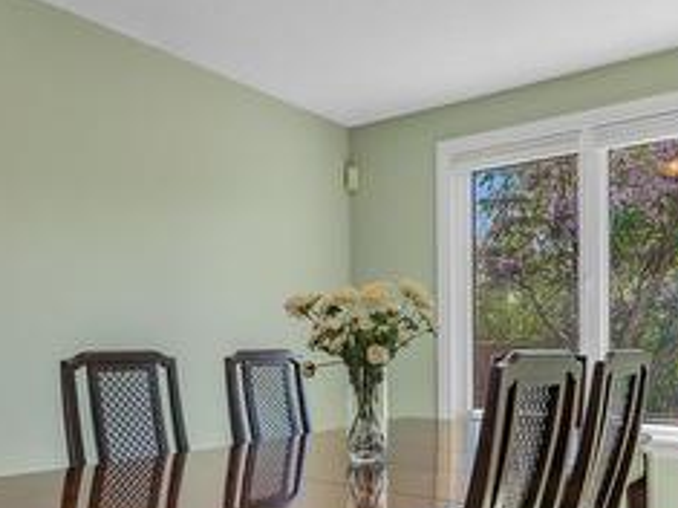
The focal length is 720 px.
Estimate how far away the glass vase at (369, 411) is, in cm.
206.8
